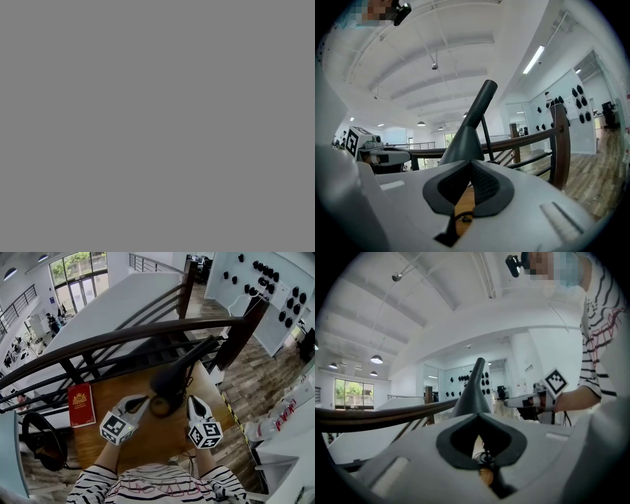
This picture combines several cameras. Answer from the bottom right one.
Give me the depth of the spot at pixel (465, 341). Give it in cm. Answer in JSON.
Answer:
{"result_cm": 162.7}
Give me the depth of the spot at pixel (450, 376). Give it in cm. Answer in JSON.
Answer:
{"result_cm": 403.7}
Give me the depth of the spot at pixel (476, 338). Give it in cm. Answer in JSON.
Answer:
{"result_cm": 153.0}
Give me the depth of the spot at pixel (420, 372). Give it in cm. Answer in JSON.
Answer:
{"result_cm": 277.7}
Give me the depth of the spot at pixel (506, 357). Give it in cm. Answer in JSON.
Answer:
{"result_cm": 321.1}
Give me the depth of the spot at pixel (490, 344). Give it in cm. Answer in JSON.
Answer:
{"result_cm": 352.2}
